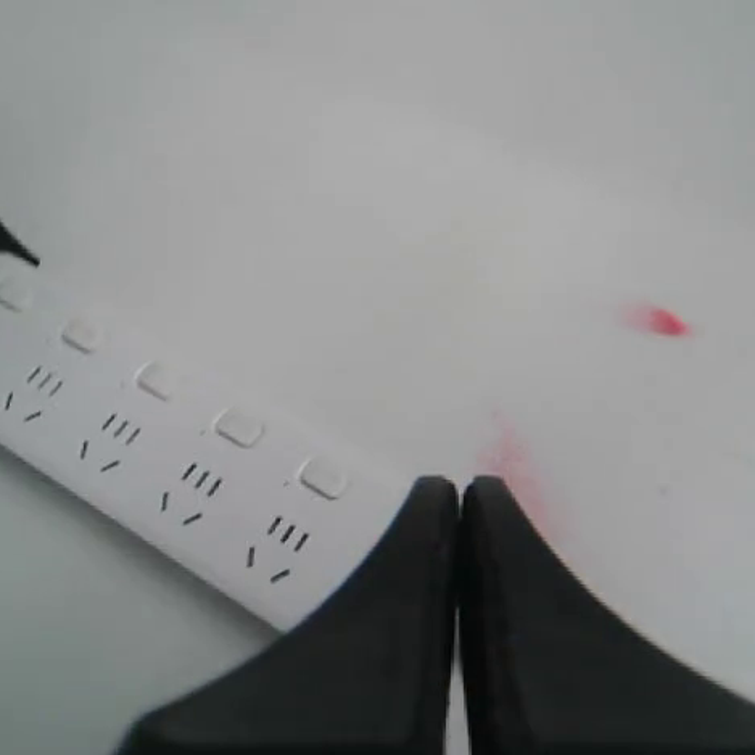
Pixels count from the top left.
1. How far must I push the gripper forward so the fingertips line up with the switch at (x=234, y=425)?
181 mm
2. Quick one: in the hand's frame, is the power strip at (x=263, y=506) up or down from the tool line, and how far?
down 82 mm
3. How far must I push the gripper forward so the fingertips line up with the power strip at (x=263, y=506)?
156 mm
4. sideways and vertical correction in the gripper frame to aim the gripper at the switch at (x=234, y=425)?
left 83 mm, down 61 mm
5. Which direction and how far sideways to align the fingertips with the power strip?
left 69 mm
